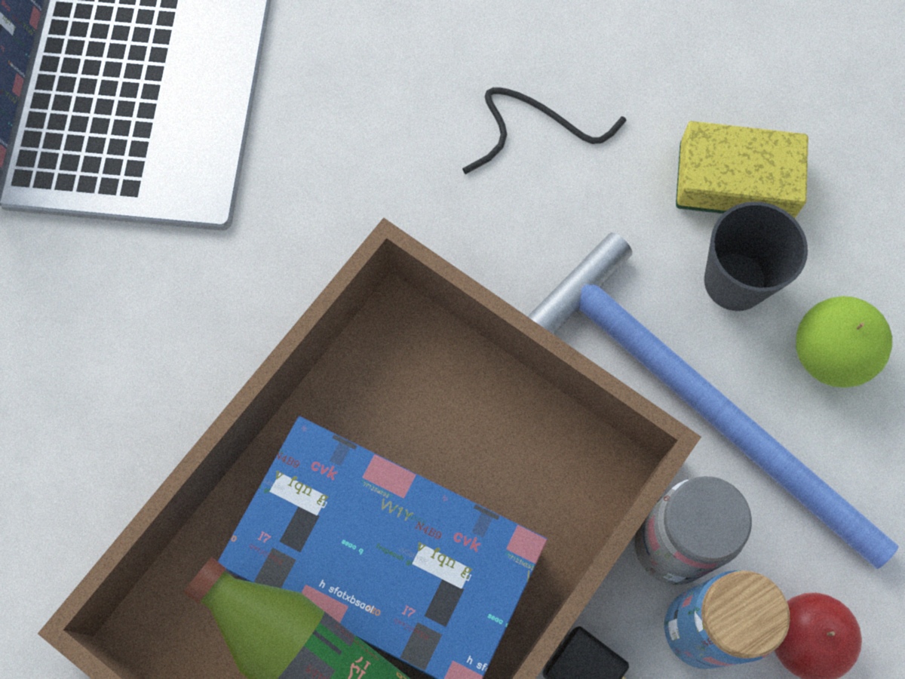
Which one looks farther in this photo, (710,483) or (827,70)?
(827,70)

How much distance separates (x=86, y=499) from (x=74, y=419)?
67mm

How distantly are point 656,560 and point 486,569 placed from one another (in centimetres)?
12.6

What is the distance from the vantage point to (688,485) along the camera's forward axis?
775 mm

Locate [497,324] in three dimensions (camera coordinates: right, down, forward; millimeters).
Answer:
(35, -12, 891)

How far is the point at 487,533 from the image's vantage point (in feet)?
2.705

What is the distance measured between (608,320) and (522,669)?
11.53 inches

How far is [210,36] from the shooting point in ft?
3.351

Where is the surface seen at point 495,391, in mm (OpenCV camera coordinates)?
(36, 42, 927)

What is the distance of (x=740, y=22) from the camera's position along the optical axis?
1.042 meters

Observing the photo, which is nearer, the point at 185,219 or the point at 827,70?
the point at 185,219

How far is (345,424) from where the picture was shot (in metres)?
0.918

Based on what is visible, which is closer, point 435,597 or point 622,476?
point 435,597

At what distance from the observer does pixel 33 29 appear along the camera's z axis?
100.9 centimetres

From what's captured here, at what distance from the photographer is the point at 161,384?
93.1 centimetres

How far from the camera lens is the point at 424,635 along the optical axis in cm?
80.2

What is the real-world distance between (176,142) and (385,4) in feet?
0.765
